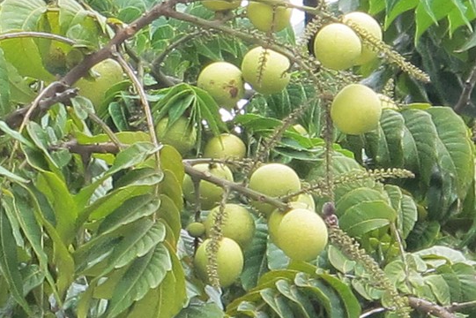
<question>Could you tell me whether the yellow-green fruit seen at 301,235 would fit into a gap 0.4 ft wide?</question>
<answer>yep</answer>
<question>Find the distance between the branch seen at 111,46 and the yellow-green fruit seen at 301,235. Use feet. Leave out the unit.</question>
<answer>0.8</answer>
